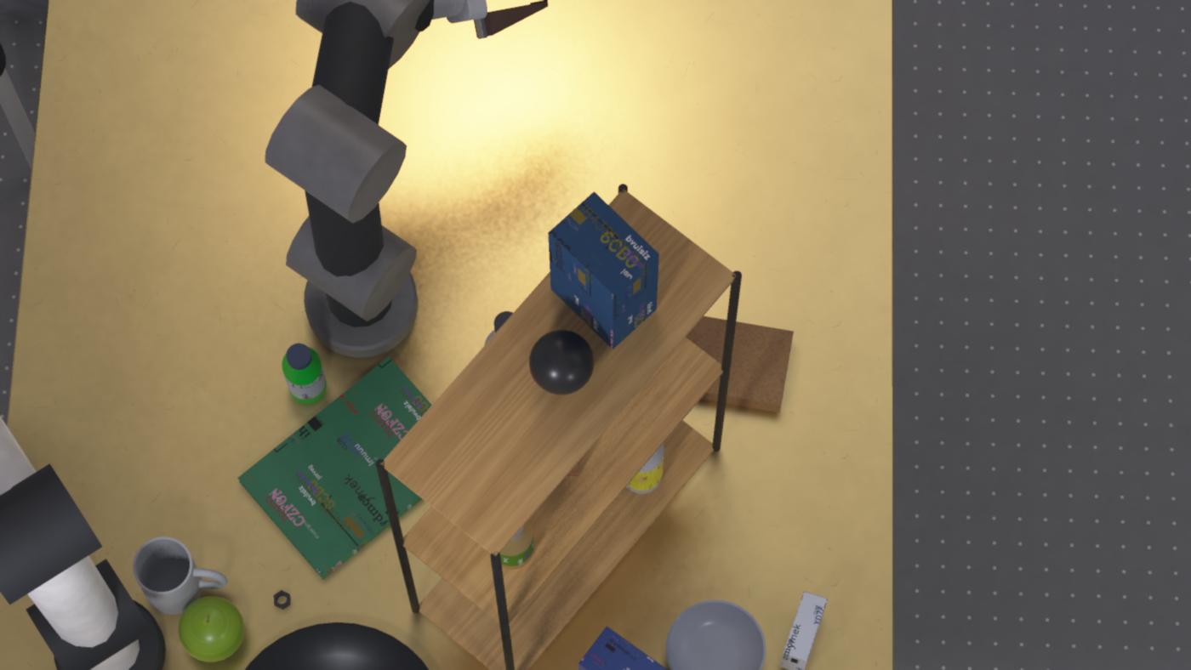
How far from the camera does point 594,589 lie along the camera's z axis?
3722 mm

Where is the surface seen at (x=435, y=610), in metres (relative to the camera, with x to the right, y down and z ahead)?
(-0.193, 0.334, 3.714)

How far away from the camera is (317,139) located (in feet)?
10.976

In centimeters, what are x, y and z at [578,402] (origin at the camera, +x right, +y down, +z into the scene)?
(-1.7, 6.9, 315.1)

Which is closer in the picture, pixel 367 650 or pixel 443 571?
pixel 443 571

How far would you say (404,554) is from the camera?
345.9 centimetres

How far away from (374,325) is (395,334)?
0.092 ft

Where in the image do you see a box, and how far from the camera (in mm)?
[603, 269], 3020 mm

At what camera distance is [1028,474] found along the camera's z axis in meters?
4.670

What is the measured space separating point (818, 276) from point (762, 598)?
42.2cm

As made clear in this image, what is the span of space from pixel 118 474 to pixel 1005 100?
1.737 metres

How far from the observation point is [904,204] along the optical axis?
4.813m

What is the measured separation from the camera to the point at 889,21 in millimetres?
3971

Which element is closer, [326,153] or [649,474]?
[326,153]

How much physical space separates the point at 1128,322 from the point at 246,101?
1.534 meters

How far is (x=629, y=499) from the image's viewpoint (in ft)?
12.330

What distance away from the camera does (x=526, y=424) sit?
10.313 feet

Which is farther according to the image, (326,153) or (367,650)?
(367,650)
